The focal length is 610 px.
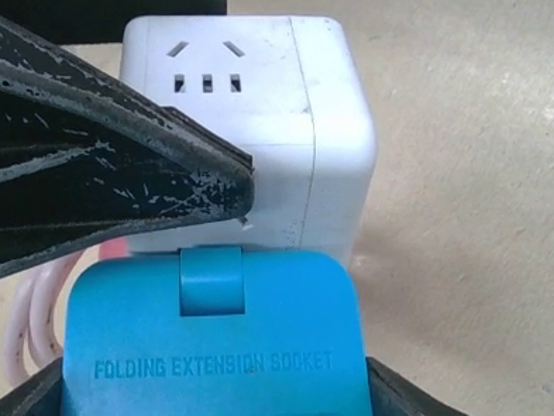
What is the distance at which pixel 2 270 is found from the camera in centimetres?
11.6

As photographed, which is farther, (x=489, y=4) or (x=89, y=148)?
(x=489, y=4)

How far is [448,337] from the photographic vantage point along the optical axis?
21.4 centimetres

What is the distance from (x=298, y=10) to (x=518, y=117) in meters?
0.12

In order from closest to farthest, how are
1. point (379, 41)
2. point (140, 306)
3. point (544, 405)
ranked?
point (140, 306), point (544, 405), point (379, 41)

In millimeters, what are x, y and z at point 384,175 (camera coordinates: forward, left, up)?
(247, -41, 12)

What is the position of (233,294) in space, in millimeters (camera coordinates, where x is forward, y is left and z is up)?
(132, 10, -19)

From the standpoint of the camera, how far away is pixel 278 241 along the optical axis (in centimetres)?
14.4

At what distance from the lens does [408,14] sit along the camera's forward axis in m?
0.26

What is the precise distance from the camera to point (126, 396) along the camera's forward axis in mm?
119

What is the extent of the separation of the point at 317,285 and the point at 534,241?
10.6 cm

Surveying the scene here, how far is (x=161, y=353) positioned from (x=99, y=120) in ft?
0.17

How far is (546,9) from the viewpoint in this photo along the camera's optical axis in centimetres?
23.1

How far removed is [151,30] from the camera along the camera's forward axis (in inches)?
6.02

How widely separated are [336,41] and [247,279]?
0.203 feet

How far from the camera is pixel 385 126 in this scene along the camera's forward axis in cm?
25.3

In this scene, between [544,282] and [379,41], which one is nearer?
[544,282]

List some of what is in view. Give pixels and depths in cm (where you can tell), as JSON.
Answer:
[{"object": "pink cable", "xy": [41, 309]}, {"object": "blue plug", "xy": [210, 387], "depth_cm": 12.2}]
